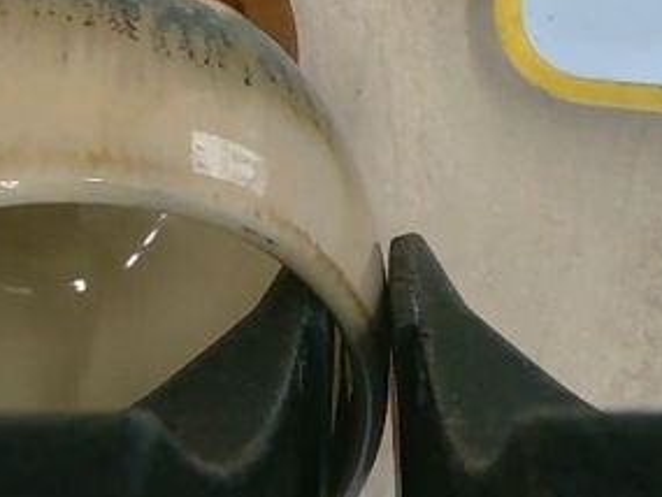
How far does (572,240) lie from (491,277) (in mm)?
26

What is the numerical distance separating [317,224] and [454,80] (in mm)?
123

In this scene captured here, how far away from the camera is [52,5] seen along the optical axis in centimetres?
10.9

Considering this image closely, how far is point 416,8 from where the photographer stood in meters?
0.213

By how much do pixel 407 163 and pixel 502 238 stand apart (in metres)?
0.040

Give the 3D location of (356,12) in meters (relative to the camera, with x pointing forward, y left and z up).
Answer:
(0.209, -0.006, 0.055)

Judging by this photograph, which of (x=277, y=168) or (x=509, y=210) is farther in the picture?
(x=509, y=210)

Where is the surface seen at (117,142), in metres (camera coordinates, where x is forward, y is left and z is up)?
(0.098, 0.023, 0.011)

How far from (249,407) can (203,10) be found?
0.062 meters

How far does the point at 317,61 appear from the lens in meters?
0.214

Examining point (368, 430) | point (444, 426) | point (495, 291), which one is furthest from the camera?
point (495, 291)

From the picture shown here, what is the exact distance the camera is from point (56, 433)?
0.118ft

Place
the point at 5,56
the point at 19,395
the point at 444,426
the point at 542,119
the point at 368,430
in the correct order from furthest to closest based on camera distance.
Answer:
the point at 542,119 > the point at 19,395 > the point at 368,430 > the point at 5,56 > the point at 444,426

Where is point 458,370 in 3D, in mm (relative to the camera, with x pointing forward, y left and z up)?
(91, -13, -12)

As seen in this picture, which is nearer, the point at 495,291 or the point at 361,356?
the point at 361,356

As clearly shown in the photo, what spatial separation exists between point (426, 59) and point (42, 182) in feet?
0.471

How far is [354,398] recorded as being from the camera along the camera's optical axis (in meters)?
0.126

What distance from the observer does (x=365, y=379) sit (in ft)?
0.405

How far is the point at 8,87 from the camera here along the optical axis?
0.324ft

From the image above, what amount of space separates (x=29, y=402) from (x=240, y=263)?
4.7 cm

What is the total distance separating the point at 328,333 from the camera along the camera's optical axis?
11.6cm

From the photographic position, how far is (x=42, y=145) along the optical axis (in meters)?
0.095

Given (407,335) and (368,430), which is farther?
(368,430)
